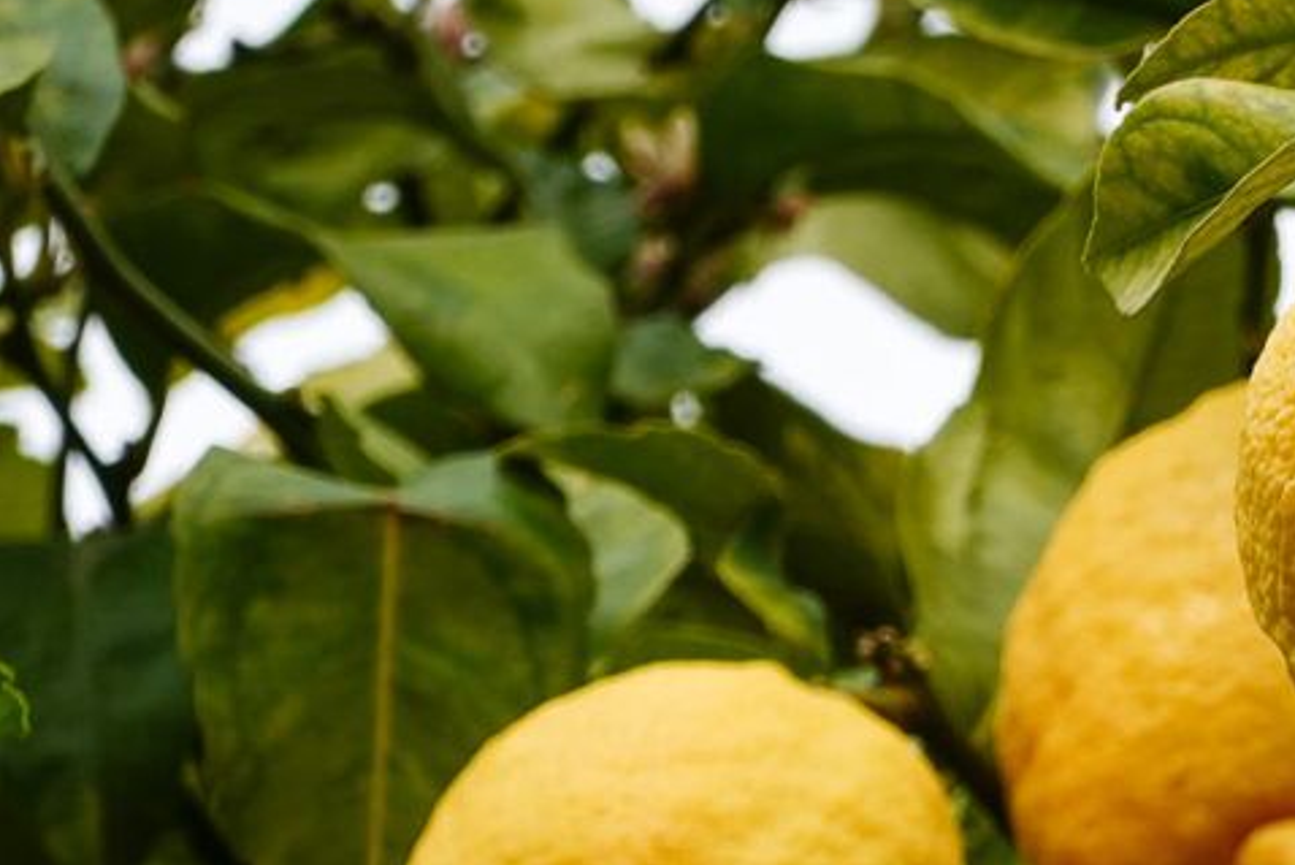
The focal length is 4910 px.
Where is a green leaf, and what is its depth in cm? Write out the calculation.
Location: (1047, 435)
Edge pixels: (925, 641), (1212, 264)
Apparent size = sqrt((1212 - 925)^2 + (641 - 264)^2) = 474 px
Physical size: about 7.5 cm
Depth = focal length * physical size / apparent size = 4910 * 7.5 / 474 = 77.7 cm
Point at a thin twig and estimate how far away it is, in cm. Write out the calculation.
Location: (177, 324)
Edge pixels: (47, 193), (323, 462)
Apparent size = sqrt((323 - 47)^2 + (462 - 193)^2) = 385 px
Physical size: about 6.1 cm
Depth = focal length * physical size / apparent size = 4910 * 6.1 / 385 = 77.8 cm
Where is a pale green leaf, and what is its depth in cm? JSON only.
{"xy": [1236, 164], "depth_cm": 55.7}
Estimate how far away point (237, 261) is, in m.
0.817
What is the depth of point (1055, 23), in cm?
71.1
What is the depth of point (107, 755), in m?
0.747
